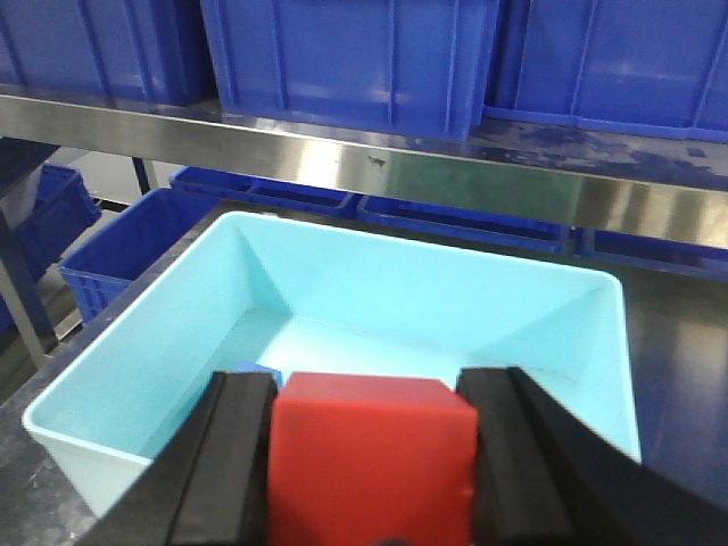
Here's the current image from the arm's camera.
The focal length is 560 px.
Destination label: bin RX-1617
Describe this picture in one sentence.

A gripper with black fingers holds a red object in front of a light cyan tub, with blue plastic bins and a metal shelf or table behind it.

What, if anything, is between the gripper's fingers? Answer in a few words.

A red object

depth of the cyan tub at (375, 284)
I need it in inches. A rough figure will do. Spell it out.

Eighteen inches

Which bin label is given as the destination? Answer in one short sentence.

The destination bin is labelled RX-1617.

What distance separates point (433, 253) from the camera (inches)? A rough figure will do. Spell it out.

Seventeen inches

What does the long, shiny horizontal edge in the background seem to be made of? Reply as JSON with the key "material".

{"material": "metal"}

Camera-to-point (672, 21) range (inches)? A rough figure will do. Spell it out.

Twenty-four inches

